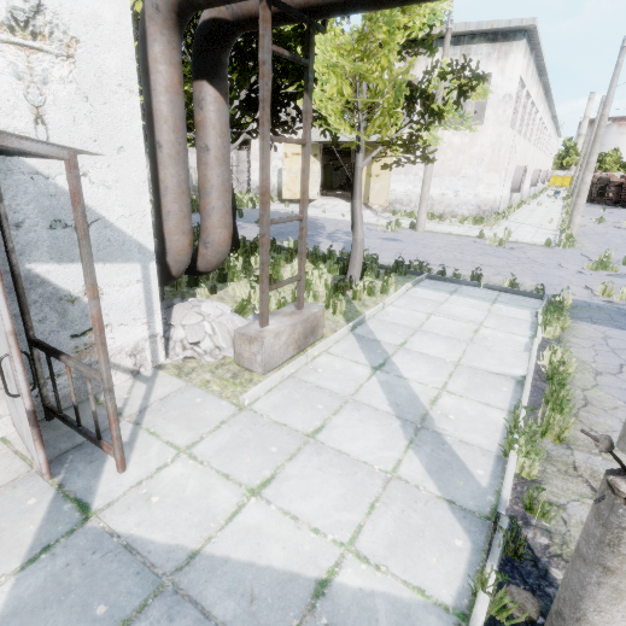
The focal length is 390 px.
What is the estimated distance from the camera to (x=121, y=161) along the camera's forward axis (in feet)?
15.4

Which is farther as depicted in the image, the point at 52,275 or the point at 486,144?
the point at 486,144

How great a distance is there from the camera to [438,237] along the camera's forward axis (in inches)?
714

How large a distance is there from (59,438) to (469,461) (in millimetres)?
4582

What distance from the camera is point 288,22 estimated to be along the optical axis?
5338 millimetres

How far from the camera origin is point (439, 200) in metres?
24.5

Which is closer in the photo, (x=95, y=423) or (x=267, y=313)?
(x=95, y=423)

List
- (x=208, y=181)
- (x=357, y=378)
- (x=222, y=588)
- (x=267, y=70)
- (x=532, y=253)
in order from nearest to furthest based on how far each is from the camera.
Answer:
1. (x=222, y=588)
2. (x=267, y=70)
3. (x=357, y=378)
4. (x=208, y=181)
5. (x=532, y=253)

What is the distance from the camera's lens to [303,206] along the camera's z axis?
6086mm

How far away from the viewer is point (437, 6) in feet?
25.8

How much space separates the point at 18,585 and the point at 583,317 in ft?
34.0

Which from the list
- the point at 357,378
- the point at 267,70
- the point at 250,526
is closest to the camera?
the point at 250,526

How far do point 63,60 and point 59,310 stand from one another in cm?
266

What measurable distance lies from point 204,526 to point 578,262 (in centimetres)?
1577

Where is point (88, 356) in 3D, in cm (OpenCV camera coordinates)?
(-288, 55, 493)

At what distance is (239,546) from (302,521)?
580mm

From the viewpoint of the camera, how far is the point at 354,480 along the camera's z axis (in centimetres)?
396

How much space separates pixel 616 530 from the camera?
2088mm

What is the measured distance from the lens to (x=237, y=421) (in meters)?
4.74

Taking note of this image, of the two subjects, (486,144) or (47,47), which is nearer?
(47,47)

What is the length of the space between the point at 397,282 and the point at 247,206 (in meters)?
17.0

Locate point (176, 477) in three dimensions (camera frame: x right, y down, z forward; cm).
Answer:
(-137, 165, 388)

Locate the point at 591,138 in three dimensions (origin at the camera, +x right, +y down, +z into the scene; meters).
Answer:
(23.07, -14.51, 32.10)
